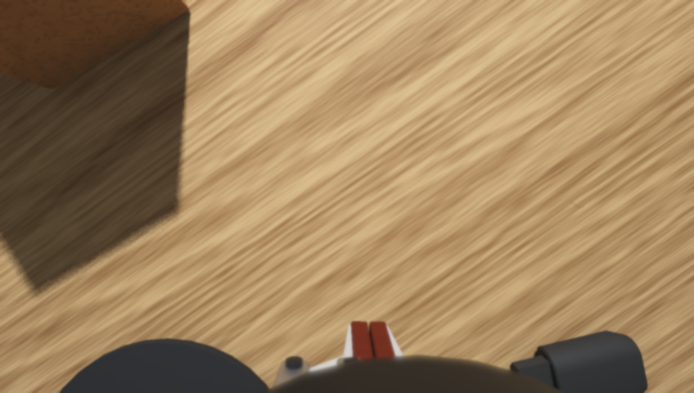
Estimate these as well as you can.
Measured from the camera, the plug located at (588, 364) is 142 millimeters away.
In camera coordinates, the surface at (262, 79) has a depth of 150 millimeters.
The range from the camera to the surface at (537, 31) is 151 millimeters.
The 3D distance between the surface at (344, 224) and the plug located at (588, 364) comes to 102 millimeters.
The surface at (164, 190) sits 152 millimeters from the camera.
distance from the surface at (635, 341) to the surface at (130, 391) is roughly 200 millimeters
